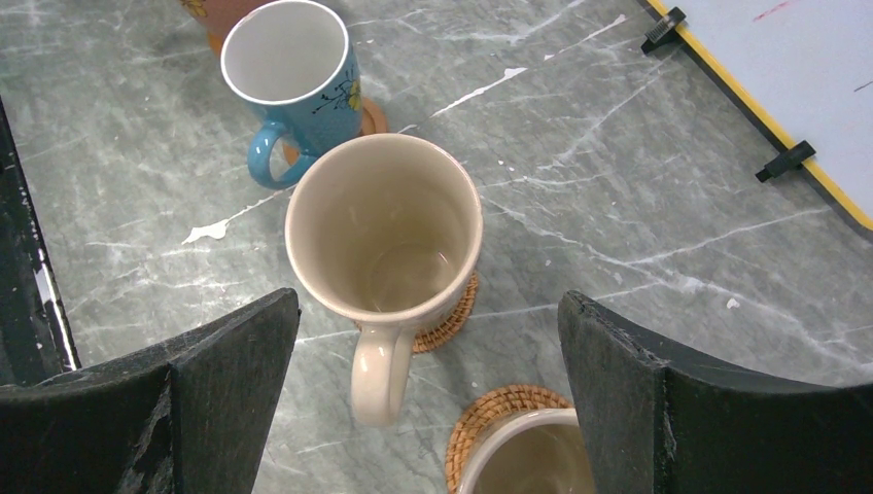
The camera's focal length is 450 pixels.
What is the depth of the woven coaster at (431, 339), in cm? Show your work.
Actual size ~ 6.4 cm
Edges: (418, 353), (477, 290)
Size in pixels = sqrt((477 - 418)**2 + (353 - 290)**2) = 86 px
Distance = focal length * actual size / size in pixels = 450 * 6.4 / 86 = 33.5 cm
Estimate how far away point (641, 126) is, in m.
0.38
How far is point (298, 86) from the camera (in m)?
0.33
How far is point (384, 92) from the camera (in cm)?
40.0
